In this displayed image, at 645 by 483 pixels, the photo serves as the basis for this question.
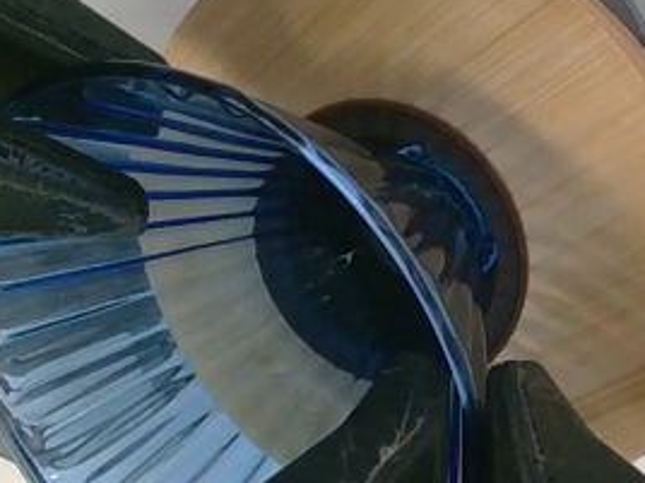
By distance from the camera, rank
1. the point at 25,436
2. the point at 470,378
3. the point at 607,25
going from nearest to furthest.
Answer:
the point at 470,378, the point at 607,25, the point at 25,436

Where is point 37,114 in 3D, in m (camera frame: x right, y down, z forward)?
(-0.039, -0.018, 0.141)

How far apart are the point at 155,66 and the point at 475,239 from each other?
64 mm

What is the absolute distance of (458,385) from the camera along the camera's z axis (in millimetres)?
123

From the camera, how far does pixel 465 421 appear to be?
0.401ft

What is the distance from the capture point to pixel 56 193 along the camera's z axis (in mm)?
134

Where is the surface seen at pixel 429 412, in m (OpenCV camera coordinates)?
(0.013, 0.020, 0.111)

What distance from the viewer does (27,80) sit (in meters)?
0.14

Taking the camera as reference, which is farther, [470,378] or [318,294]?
[318,294]

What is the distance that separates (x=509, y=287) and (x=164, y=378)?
2.69 inches

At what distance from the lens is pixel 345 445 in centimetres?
9.8

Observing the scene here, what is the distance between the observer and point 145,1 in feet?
1.02

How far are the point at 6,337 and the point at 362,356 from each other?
0.07m

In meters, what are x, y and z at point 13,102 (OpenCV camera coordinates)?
(-0.042, -0.019, 0.138)

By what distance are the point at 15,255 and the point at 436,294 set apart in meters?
0.08

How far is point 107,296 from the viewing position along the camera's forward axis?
18.3cm

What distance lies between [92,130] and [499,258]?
0.07 metres

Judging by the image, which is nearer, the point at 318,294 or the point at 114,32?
the point at 114,32

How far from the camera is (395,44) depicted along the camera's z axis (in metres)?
0.17

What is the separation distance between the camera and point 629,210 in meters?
0.15

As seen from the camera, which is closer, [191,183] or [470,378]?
[470,378]

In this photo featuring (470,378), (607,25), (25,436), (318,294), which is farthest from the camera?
(318,294)

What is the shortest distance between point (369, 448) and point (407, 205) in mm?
48
